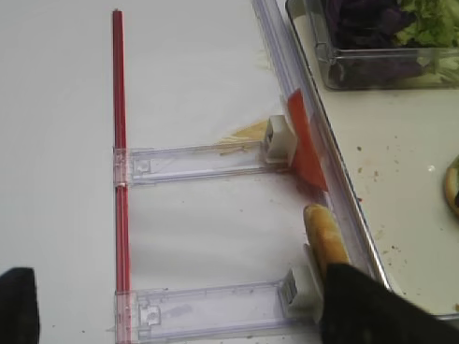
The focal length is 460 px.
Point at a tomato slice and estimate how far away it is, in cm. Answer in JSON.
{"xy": [306, 148], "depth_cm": 36.4}
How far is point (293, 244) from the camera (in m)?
0.361
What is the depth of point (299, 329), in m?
0.325
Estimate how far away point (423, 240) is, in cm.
35.7
